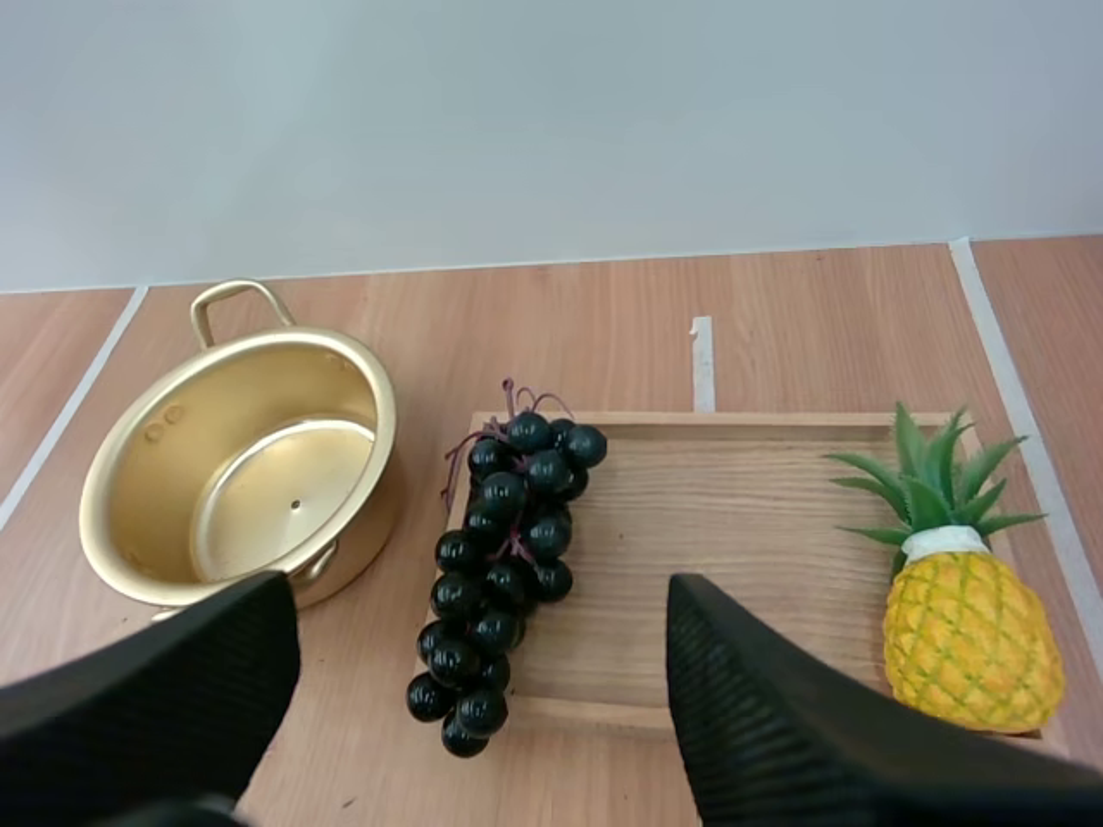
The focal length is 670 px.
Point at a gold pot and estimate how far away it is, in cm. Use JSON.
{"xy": [231, 474], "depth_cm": 41.2}
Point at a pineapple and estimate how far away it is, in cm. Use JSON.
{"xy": [971, 650], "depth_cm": 23.4}
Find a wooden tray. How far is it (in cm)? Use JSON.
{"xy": [726, 498], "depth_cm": 34.5}
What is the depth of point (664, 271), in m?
0.458
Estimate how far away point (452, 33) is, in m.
0.353
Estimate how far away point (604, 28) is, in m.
0.342
